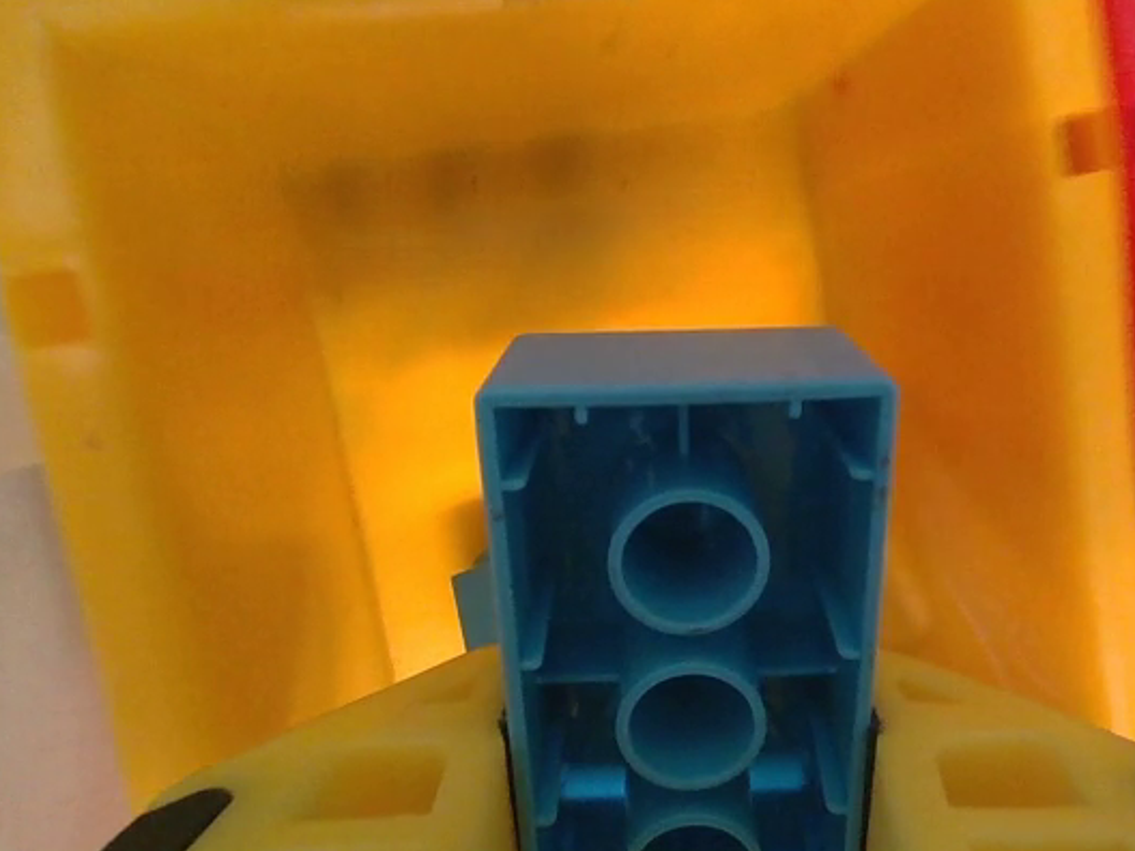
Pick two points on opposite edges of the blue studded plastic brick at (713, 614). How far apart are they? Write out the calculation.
Physical size ≈ 3.0 cm
Opposite edges: (497, 614), (875, 614)
Size in pixels = 875 - 497 = 378 px
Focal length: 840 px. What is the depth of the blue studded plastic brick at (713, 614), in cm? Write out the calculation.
Distance from the camera = focal length · physical size / size in pixels = 840 · 3.0 / 378 = 6.7 cm
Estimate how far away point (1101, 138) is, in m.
0.097
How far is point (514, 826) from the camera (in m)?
0.069
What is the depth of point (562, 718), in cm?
8.4
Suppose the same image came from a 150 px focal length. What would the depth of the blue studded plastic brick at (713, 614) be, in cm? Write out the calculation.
Distance from the camera = focal length · physical size / size in pixels = 150 · 3.0 / 378 = 1.2 cm
